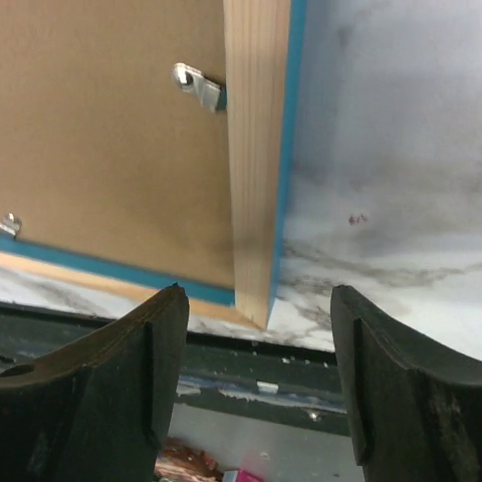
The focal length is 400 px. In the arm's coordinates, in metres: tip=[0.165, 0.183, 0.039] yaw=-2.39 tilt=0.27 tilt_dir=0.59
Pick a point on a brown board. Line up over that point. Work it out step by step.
Brown board: at (77, 138)
Where the gripper would land: (265, 278)
Offset right in the picture ~ -0.068 m
Offset up in the picture ~ 0.047 m
Picture right, in the arm's axes = (cos(yaw), sin(yaw)) = (cos(-2.39), sin(-2.39)) = (-0.731, -0.683)
Picture up, in the arm's axes = (-sin(yaw), cos(yaw)) = (0.683, -0.731)
Move = offset right * picture right + offset up * picture up = -0.068 * (-0.731, -0.683) + 0.047 * (0.683, -0.731) = (0.082, 0.012) m
Target = tip + move = (0.165, 0.183) + (0.082, 0.012) = (0.247, 0.195) m
Distance to move = sqrt(0.082**2 + 0.012**2) = 0.083 m
Lined up to begin with (within 0.02 m)? 0.083 >= 0.02, so no
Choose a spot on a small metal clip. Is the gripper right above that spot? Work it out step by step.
Small metal clip: at (189, 79)
Where the gripper would land: (265, 278)
Offset right in the picture ~ -0.021 m
Offset up in the picture ~ 0.074 m
Picture right, in the arm's axes = (cos(yaw), sin(yaw)) = (cos(-2.39), sin(-2.39)) = (-0.731, -0.683)
Picture up, in the arm's axes = (-sin(yaw), cos(yaw)) = (0.683, -0.731)
Move = offset right * picture right + offset up * picture up = -0.021 * (-0.731, -0.683) + 0.074 * (0.683, -0.731) = (0.066, -0.040) m
Target = tip + move = (0.165, 0.183) + (0.066, -0.040) = (0.231, 0.143) m
Distance to move = sqrt(0.066**2 + (-0.040)**2) = 0.077 m
Lined up (within 0.02 m)? 0.077 >= 0.02, so no
